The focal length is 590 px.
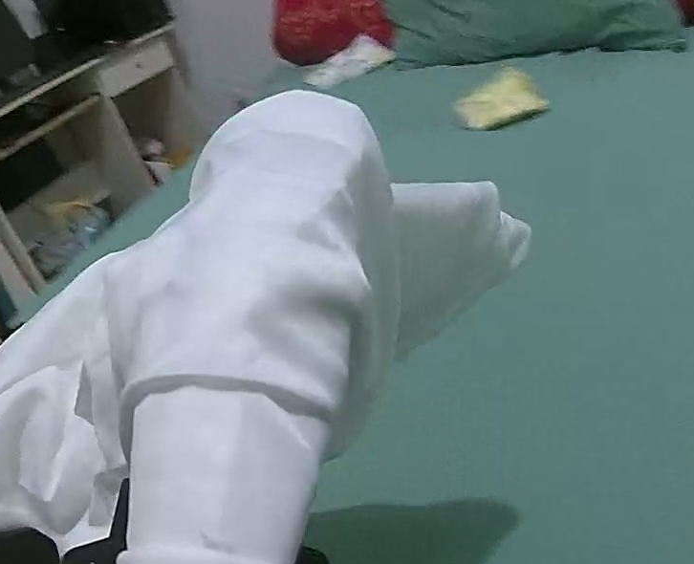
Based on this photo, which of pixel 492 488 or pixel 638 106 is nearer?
pixel 492 488

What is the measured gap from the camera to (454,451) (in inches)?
12.54

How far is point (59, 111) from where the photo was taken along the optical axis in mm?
1550

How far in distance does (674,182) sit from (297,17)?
1.078 m

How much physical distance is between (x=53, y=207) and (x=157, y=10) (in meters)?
0.732

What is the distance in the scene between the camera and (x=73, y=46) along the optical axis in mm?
1726

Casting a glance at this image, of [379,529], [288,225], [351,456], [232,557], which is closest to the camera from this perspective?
[232,557]

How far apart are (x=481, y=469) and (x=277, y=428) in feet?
0.831

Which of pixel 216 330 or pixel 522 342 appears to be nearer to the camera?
pixel 216 330

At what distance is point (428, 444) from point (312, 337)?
0.265 meters

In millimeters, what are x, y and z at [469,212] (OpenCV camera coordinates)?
(34, -19, 160)

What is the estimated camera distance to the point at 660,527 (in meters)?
0.237

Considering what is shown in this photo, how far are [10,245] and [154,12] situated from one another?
0.885 metres

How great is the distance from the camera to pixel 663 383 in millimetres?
312

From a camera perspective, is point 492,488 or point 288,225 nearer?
point 288,225

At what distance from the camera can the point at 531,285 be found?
432 mm

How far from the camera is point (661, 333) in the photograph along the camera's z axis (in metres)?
0.347

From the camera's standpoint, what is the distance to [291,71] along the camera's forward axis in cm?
138.7

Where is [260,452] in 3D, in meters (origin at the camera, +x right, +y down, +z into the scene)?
(-0.011, 0.022, 0.074)

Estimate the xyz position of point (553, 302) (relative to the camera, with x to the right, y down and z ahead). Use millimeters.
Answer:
(151, 11, 408)

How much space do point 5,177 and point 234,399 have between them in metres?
1.822

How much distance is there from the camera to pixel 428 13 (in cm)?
111.9

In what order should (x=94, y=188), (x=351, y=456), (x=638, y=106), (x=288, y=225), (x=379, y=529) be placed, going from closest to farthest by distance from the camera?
(x=288, y=225), (x=379, y=529), (x=351, y=456), (x=638, y=106), (x=94, y=188)
